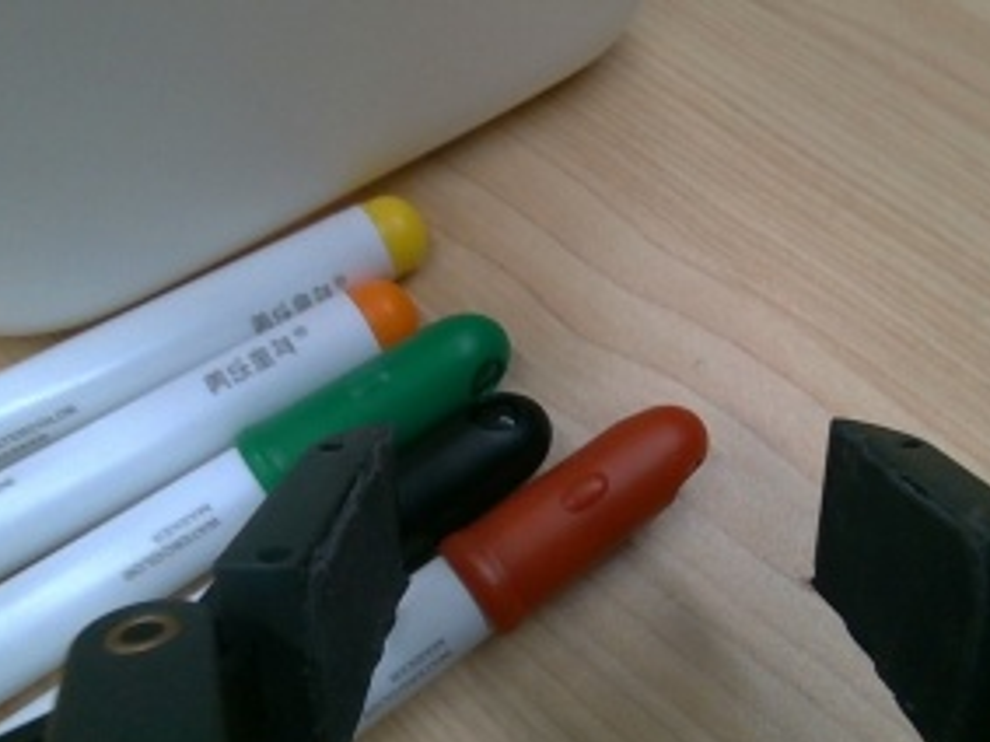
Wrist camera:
Q1. Need to know how long the cap located at (547, 533) is before moving on.
A: 1.8 inches
B: 0.9 inches
A1. A: 1.8 inches

Q2. Quick check: width of the cap located at (547, 533)?
A2. 0.6 inches

Q3. Depth reading at the cap located at (547, 533)?
A: 18.4 inches
B: 4.5 inches
C: 9.1 inches
D: 2.2 inches
A3. B: 4.5 inches

